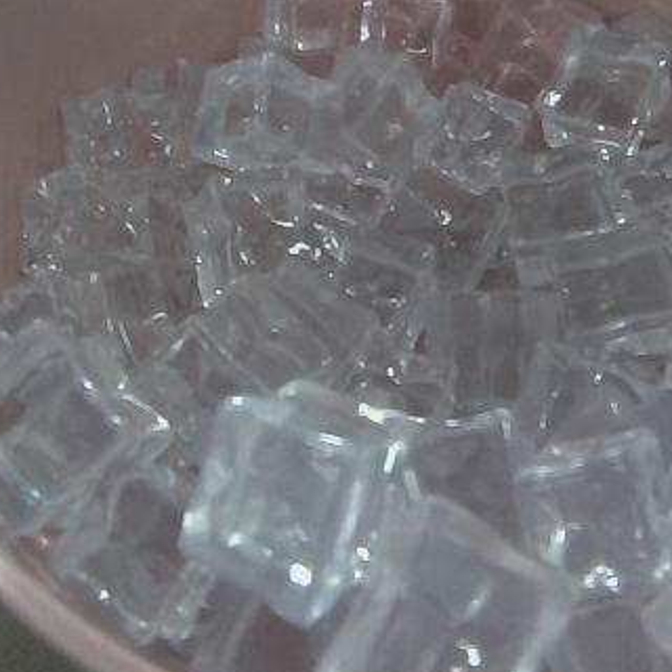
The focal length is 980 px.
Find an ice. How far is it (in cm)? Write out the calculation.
Position in the image: (288, 498)
Opposite edges: (257, 595), (317, 400)
Span in pixels = √((317 - 257)² + (595 - 400)²) = 204 px
Physical span ≈ 3.0 cm
Distance = focal length × physical span / span in pixels = 980 × 3.0 / 204 = 14.4 cm
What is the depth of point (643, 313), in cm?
19.1
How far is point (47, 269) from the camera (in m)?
0.179
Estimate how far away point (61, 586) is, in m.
0.116
